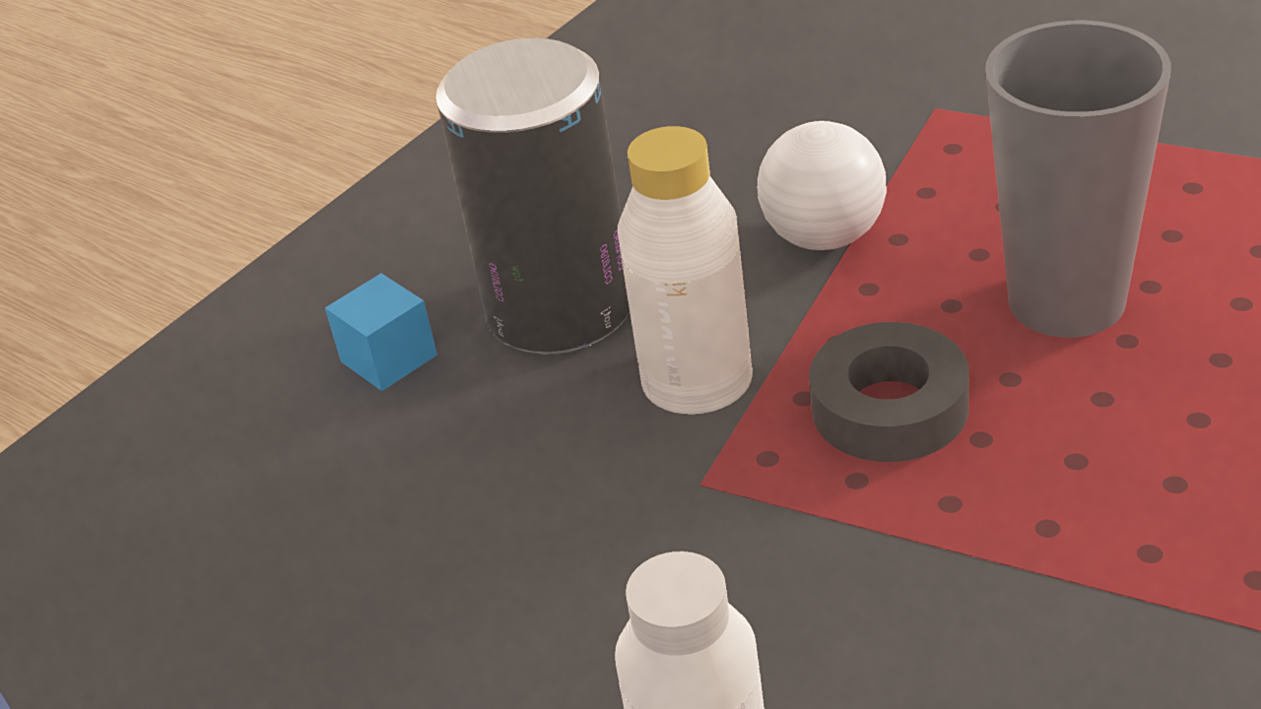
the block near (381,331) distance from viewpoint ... 0.750 metres
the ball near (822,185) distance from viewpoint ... 0.762 metres
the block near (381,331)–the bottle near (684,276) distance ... 0.143 metres
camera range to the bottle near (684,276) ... 0.684 metres
